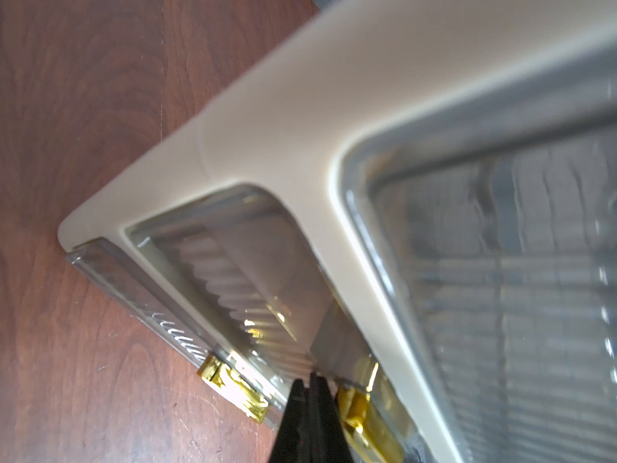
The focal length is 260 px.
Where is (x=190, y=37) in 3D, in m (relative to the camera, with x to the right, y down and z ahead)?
(-0.088, -0.136, 0.199)

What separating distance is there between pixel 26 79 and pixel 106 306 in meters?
0.111

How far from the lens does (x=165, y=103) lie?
0.587 feet

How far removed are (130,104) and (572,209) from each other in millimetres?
207

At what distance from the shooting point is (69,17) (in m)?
0.144

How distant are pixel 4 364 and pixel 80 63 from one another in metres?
0.145

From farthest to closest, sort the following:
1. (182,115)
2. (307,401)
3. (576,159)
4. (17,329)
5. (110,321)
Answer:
1. (182,115)
2. (110,321)
3. (17,329)
4. (307,401)
5. (576,159)

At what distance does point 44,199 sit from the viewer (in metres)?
0.128

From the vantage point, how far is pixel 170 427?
0.525ft

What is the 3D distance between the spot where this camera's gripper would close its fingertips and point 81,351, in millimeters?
124

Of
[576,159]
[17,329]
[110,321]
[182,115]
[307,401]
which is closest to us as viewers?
[576,159]

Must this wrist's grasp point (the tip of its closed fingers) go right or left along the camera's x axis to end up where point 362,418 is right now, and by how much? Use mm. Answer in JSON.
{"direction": "right", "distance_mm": 17}

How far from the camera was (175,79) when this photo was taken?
7.35 inches

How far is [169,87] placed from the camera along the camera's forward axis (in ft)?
0.600

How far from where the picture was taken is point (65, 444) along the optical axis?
0.408ft

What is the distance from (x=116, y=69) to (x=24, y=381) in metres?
0.160

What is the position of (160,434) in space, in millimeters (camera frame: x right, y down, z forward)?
(-90, 115, 156)

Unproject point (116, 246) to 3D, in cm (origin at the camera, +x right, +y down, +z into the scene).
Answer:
(-7.2, 0.5, 9.8)

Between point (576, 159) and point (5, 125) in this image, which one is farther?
point (5, 125)

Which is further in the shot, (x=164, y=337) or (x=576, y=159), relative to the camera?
(x=164, y=337)

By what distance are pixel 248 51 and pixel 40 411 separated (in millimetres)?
273

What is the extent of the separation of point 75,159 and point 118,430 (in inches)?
5.49

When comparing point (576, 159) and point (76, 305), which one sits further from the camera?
point (76, 305)

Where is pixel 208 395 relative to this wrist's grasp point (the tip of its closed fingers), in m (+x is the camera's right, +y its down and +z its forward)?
(-0.071, 0.055, 0.086)

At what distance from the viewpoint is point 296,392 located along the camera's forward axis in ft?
0.271

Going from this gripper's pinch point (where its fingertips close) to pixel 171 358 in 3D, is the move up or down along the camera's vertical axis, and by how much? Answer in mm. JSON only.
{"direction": "down", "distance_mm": 23}

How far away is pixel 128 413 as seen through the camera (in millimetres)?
145
